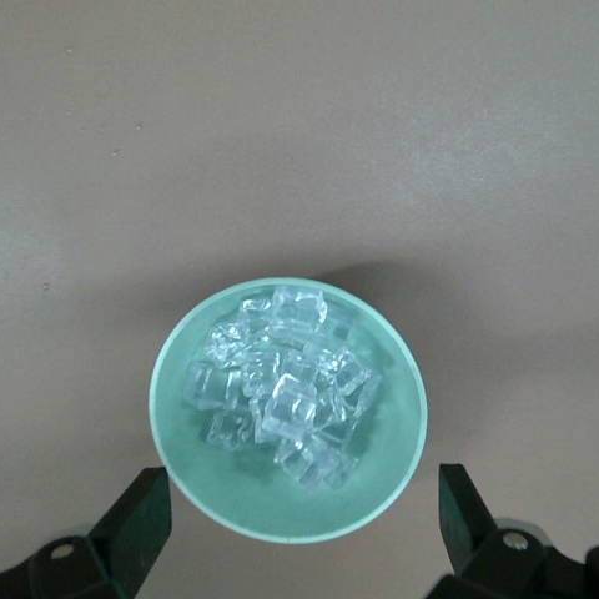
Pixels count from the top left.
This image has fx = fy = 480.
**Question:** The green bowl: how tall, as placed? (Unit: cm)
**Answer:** It stands 5.2 cm high.

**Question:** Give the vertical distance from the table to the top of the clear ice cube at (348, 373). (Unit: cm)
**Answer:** It reaches 3.2 cm.

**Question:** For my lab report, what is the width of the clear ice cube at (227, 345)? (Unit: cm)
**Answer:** Around 2.3 cm, I'd say.

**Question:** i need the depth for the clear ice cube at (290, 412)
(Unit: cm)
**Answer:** The depth is 25.7 cm.

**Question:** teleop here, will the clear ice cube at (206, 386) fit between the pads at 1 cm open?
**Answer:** No.

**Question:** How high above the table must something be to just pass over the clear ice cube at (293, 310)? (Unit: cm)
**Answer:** It reaches 4.4 cm.

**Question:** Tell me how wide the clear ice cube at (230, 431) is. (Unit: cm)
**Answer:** Something like 2.1 cm.

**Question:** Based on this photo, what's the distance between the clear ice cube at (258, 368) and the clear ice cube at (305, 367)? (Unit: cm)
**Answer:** Best guess: 2.4 cm.

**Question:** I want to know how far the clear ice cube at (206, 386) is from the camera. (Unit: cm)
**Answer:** Somewhere near 25.7 cm.

